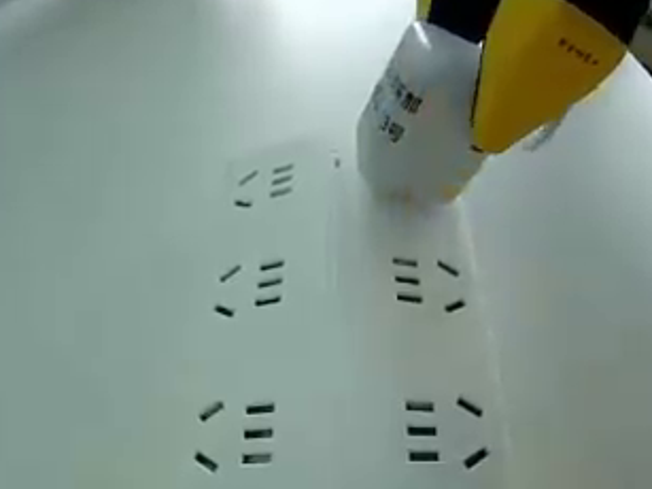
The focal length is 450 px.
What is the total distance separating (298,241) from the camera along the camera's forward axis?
139 mm

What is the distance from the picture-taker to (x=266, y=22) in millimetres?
350

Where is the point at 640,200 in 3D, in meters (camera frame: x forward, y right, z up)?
(0.192, 0.162, 0.029)

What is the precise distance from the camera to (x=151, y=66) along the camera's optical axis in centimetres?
31.0

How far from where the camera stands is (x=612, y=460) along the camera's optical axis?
11.2cm

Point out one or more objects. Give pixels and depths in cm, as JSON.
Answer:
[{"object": "charger", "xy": [415, 132], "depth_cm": 12.8}, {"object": "strip", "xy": [345, 419], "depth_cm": 10.0}]

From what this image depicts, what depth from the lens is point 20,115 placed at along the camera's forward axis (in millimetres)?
295

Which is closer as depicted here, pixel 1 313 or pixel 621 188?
pixel 1 313

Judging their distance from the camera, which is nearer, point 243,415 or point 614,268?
point 243,415

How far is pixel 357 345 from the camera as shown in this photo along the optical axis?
0.112 meters

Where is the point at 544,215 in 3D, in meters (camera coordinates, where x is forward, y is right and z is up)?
(0.185, 0.097, 0.015)

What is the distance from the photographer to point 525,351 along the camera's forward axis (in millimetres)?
142

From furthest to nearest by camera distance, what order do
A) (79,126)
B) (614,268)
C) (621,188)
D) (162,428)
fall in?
(79,126)
(621,188)
(614,268)
(162,428)

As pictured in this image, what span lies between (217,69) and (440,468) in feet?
0.936

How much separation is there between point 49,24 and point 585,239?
2.173ft

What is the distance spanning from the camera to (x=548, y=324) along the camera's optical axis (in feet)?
0.486

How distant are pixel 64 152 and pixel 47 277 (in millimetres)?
106

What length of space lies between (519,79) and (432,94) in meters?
0.032
